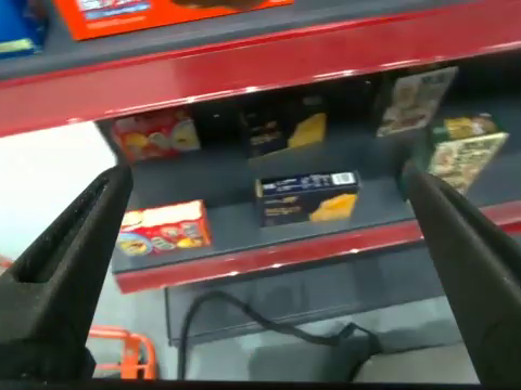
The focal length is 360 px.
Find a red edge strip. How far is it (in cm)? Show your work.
Pixel: (318, 53)
Edge pixels: (241, 41), (250, 91)
Apparent size = √((250 - 241)² + (91 - 41)²) = 51 px
True size ≈ 3.7 cm
Depth = focal length × true size / apparent size = 360 × 3.7 / 51 = 26.1 cm
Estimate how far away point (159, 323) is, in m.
0.983
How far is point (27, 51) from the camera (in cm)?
26.1
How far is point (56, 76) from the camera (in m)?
0.256
